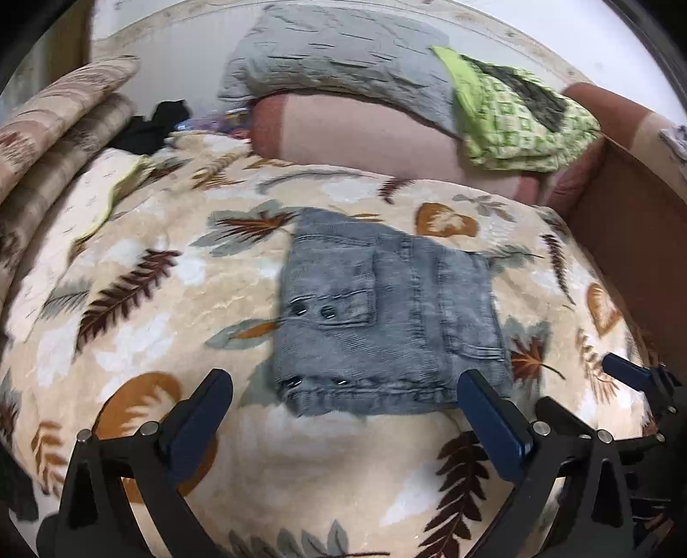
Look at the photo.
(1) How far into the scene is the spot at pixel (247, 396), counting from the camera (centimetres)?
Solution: 19.0 cm
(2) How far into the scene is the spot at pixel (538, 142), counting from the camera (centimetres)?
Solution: 44.3 cm
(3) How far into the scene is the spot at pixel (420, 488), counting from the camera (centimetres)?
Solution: 15.1 cm
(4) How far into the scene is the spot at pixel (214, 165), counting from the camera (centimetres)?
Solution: 45.9 cm
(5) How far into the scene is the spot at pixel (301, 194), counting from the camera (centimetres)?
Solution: 43.4 cm
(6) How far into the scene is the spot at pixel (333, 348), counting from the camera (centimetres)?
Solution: 19.0 cm
